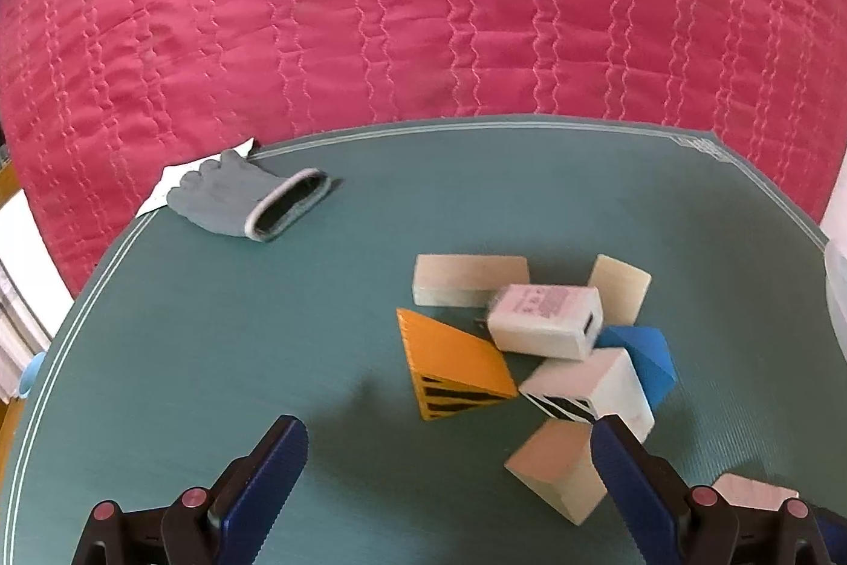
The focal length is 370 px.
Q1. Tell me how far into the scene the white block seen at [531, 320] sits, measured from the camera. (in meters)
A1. about 0.152 m

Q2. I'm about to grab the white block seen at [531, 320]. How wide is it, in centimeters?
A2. about 3.1 cm

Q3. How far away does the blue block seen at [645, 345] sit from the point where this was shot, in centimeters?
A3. about 13.8 cm

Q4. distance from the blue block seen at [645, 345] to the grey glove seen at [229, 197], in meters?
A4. about 0.321 m

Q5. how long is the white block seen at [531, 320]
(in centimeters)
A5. about 5.1 cm

